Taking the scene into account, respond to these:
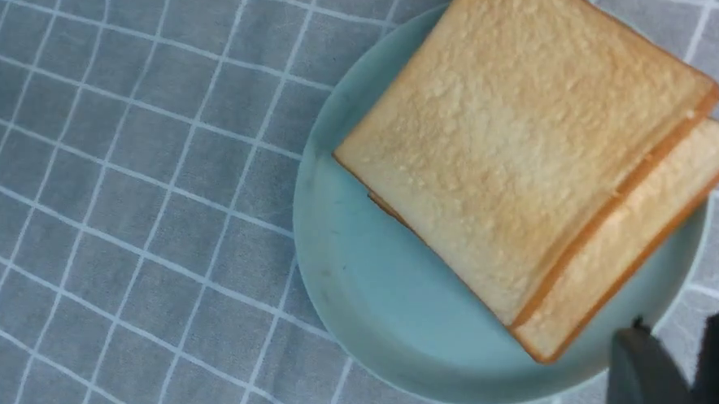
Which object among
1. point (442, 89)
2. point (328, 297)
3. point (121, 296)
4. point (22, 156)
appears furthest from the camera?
point (22, 156)

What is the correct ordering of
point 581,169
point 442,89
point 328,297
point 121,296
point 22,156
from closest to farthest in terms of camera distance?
1. point 581,169
2. point 442,89
3. point 328,297
4. point 121,296
5. point 22,156

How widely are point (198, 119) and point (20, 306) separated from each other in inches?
6.32

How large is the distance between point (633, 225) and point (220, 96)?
0.242 meters

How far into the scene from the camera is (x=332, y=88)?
0.392 m

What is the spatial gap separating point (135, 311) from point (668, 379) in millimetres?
365

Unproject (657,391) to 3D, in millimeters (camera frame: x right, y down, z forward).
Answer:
(37, 24, 91)

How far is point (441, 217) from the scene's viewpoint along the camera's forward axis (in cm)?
30.5

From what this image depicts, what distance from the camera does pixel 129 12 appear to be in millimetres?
467

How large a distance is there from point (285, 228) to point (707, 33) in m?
0.219

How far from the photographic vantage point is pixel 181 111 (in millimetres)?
432

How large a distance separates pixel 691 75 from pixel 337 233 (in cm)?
17.9

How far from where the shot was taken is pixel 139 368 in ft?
1.336

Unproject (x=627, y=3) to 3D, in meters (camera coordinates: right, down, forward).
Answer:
(0.121, -0.090, 0.330)

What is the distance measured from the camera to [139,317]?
414 millimetres

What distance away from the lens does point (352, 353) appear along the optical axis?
1.097 ft

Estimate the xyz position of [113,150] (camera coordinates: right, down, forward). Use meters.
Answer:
(-0.147, -0.031, 0.450)

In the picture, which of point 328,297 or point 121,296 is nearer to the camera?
point 328,297

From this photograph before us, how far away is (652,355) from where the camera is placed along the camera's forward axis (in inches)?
3.87

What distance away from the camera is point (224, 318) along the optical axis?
0.389m

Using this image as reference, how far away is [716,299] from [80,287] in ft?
1.110

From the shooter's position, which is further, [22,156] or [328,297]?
[22,156]

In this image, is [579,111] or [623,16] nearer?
[579,111]
